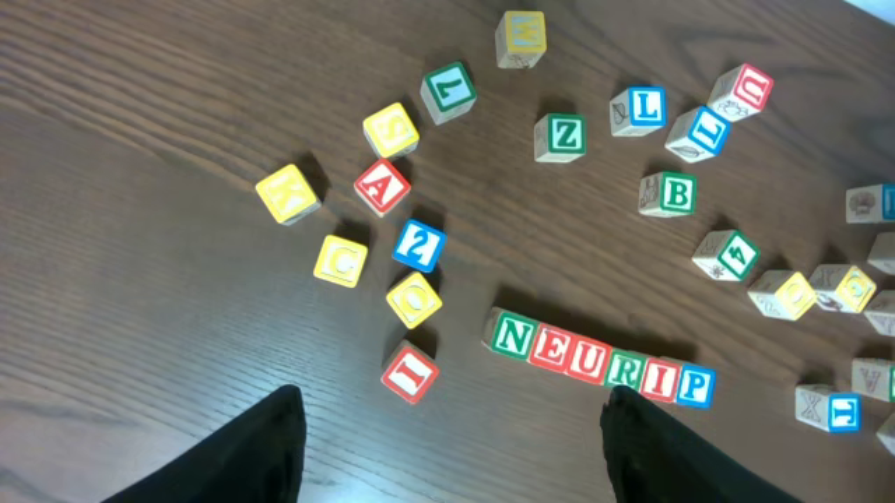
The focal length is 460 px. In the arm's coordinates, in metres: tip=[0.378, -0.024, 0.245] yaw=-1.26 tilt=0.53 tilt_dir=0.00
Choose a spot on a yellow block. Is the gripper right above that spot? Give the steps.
Yellow block: at (343, 253)
Going straight down, the gripper lands at: (389, 309)
Offset right in the image ≈ -0.033 m
Offset up in the image ≈ 0.041 m
Image right, in the arm's axes = (cos(yaw), sin(yaw)) = (cos(-1.26), sin(-1.26)) = (0.306, -0.952)
Image up, in the arm's axes = (-sin(yaw), cos(yaw)) = (0.952, 0.306)
Move = offset right × image right + offset up × image up = -0.033 × (0.306, -0.952) + 0.041 × (0.952, 0.306) = (0.029, 0.044) m
New position = tip + move = (0.378, -0.024) + (0.029, 0.044) = (0.407, 0.020) m
Distance to move = √(0.029² + 0.044²) = 0.053 m
Lined up (within 0.02 m)? 0.053 ≥ 0.02, so no
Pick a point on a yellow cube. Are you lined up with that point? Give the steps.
Yellow cube: at (414, 301)
Going straight down, the gripper lands at: (389, 309)
Offset right in the image ≈ 0.016 m
Offset up in the image ≈ 0.008 m
Image right, in the arm's axes = (cos(yaw), sin(yaw)) = (cos(-1.26), sin(-1.26)) = (0.306, -0.952)
Image up, in the arm's axes = (-sin(yaw), cos(yaw)) = (0.952, 0.306)
Move = offset right × image right + offset up × image up = 0.016 × (0.306, -0.952) + 0.008 × (0.952, 0.306) = (0.013, -0.013) m
New position = tip + move = (0.378, -0.024) + (0.013, -0.013) = (0.391, -0.037) m
Distance to move = √(0.013² + (-0.013)²) = 0.018 m
Lined up (within 0.02 m)? 0.018 < 0.02, so yes
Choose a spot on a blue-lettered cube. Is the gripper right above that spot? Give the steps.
Blue-lettered cube: at (638, 113)
Going straight down, the gripper lands at: (389, 309)
Offset right in the image ≈ 0.184 m
Offset up in the image ≈ 0.152 m
Image right, in the arm's axes = (cos(yaw), sin(yaw)) = (cos(-1.26), sin(-1.26)) = (0.306, -0.952)
Image up, in the arm's axes = (-sin(yaw), cos(yaw)) = (0.952, 0.306)
Move = offset right × image right + offset up × image up = 0.184 × (0.306, -0.952) + 0.152 × (0.952, 0.306) = (0.201, -0.129) m
New position = tip + move = (0.378, -0.024) + (0.201, -0.129) = (0.579, -0.153) m
Distance to move = √(0.201² + (-0.129)²) = 0.239 m
Lined up (within 0.02 m)? 0.239 ≥ 0.02, so no
